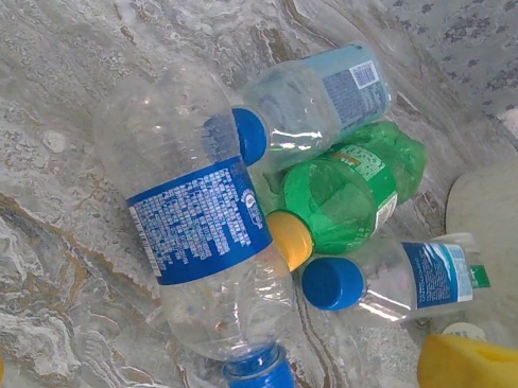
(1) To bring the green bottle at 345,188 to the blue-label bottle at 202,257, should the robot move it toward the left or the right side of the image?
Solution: left
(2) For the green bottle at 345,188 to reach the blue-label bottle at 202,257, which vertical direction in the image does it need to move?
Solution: down
